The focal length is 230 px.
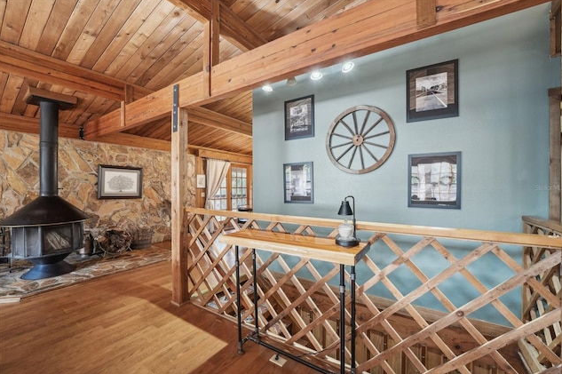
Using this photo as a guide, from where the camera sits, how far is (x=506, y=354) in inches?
76.6

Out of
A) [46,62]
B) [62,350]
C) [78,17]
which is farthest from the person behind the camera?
[46,62]

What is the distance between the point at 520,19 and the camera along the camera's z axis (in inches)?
75.2

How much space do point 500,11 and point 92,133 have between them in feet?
17.0

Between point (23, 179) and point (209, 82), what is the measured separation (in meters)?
3.78

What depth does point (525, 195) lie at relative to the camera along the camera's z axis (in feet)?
6.27

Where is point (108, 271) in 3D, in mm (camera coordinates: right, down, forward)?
(-2421, 1185, 3242)

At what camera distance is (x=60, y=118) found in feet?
12.8

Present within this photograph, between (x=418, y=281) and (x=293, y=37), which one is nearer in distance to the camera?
(x=293, y=37)

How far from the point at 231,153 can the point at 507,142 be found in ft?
19.0

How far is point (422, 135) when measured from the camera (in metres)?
2.28

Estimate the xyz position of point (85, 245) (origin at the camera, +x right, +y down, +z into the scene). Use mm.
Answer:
(-3245, 973, 3835)

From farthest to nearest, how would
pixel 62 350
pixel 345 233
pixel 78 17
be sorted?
pixel 78 17 → pixel 62 350 → pixel 345 233

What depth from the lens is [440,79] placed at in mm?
2187

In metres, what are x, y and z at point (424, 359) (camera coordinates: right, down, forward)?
(1.45, 1.74, 2.31)

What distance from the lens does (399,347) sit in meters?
1.44

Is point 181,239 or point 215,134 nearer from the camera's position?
point 181,239

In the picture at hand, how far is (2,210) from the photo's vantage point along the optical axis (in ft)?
11.2

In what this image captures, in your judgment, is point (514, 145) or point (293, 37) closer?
point (293, 37)

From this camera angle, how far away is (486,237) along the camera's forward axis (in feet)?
3.80

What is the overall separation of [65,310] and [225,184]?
14.7 ft

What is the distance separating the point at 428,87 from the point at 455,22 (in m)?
1.27

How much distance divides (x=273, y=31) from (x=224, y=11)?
59 cm
